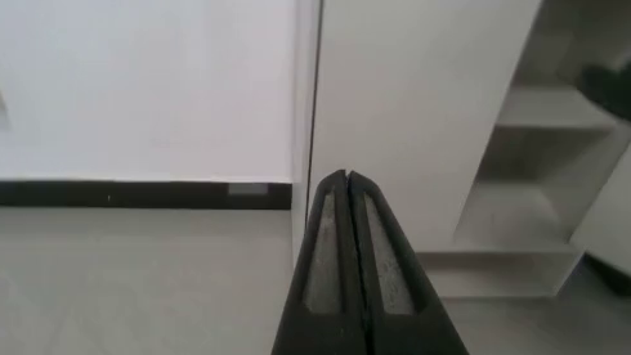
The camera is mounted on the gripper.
**Question:** For my depth test, please say which of the spot at <28, 136> and the spot at <41, 318> is the farther object. Use a full sentence.
**Answer:** Ranking the spot at <28, 136> and the spot at <41, 318> by depth, the farther comes out as the spot at <28, 136>.

**Question:** What's the distance between the spot at <28, 136> and the spot at <31, 220>? Use a full sentence.
**Answer:** The 3D distance between the spot at <28, 136> and the spot at <31, 220> comes to 162mm.

**Question:** Let me know the depth of the spot at <187, 241>. Use a full sentence.
**Answer:** From where the picture was taken, the spot at <187, 241> is about 780mm away.

